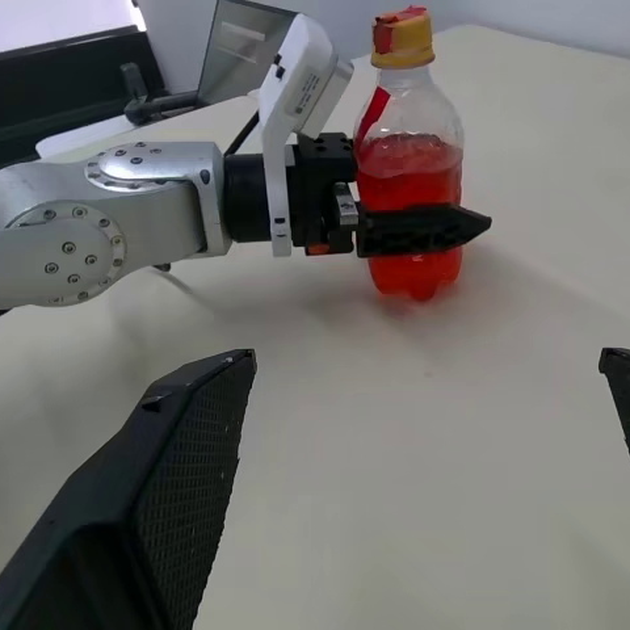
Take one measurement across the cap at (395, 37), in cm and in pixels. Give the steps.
True size ≈ 2.7 cm
Opposite edges: (373, 37), (431, 37)
Size in pixels = 431 − 373 = 58 px
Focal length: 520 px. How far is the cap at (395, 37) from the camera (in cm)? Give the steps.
Depth = focal length × true size ÷ size in pixels = 520 × 2.7 ÷ 58 = 24.2 cm
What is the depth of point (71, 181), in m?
0.244
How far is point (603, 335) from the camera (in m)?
0.293
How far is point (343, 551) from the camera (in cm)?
21.7
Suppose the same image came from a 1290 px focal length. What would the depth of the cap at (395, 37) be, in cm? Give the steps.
Depth = focal length × true size ÷ size in pixels = 1290 × 2.7 ÷ 58 = 60.1 cm
